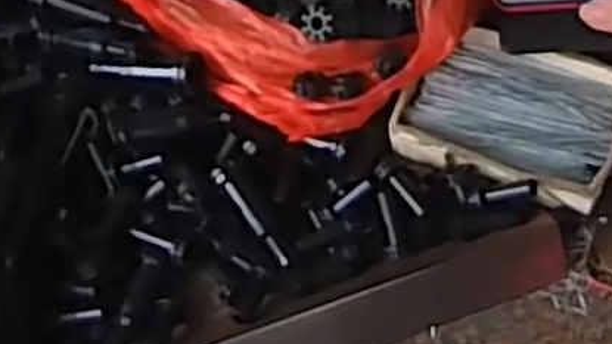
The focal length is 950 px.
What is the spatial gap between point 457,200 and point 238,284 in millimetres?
134

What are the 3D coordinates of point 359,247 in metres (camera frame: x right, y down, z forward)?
(0.030, 0.042, 0.538)

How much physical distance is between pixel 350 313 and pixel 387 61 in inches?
5.58

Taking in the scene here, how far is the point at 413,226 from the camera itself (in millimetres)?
536

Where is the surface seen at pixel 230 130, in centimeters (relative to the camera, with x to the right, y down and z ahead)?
(-4.1, -2.3, 55.9)

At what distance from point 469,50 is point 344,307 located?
175mm

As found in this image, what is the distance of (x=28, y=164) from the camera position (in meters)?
0.553

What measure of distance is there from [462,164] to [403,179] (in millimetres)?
34

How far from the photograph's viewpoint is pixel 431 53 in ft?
1.725

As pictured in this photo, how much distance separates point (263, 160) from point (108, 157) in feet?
0.298

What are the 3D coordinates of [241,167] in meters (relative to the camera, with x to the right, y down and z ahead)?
(-0.036, -0.002, 0.554)

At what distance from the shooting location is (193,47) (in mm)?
564

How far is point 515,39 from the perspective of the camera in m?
0.542

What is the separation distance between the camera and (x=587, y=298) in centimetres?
51.6

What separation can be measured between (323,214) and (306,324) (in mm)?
67

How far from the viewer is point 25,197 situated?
1.798 feet

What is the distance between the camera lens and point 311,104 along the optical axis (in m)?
0.546

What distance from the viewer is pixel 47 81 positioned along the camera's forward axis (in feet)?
1.927
